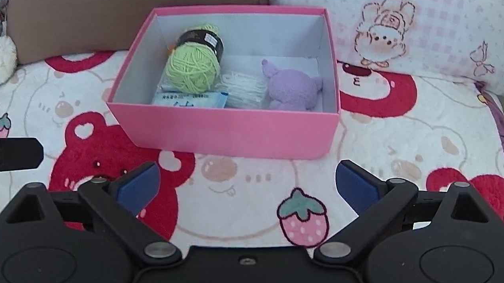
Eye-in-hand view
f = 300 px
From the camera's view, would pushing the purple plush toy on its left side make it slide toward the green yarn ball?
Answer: no
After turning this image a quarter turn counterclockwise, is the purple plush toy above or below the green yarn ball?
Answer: above
